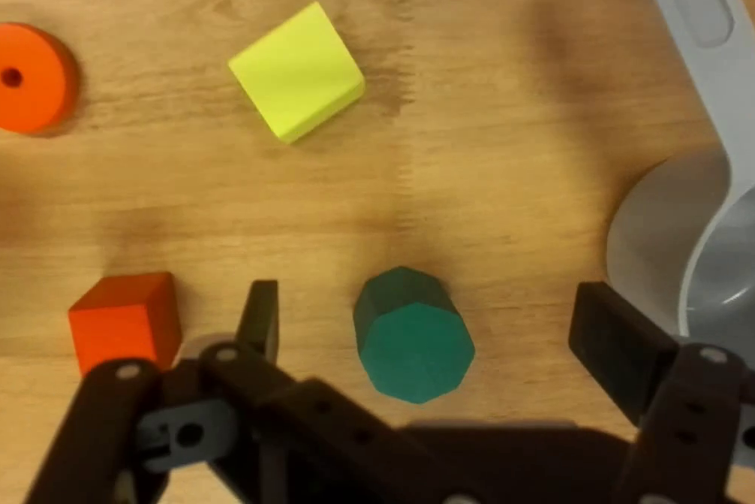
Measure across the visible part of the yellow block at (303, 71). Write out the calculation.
True span ≈ 3.4 cm
Opposite edges: (254, 105), (344, 44)
Span in pixels = √((344 − 254)² + (105 − 44)²) = 109 px
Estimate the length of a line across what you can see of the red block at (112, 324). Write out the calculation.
True span ≈ 4.1 cm
Opposite edges: (70, 328), (179, 319)
Span in pixels = √((179 − 70)² + (328 − 319)²) = 109 px
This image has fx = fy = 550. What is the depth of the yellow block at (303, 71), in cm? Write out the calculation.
Distance from the camera = focal length × true span / span in pixels = 550 × 3.4 / 109 = 17.2 cm
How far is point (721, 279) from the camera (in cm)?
22.1
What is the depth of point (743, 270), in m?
0.220
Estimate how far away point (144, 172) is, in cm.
20.8
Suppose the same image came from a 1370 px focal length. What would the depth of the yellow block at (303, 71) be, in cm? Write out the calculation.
Distance from the camera = focal length × true span / span in pixels = 1370 × 3.4 / 109 = 42.7 cm
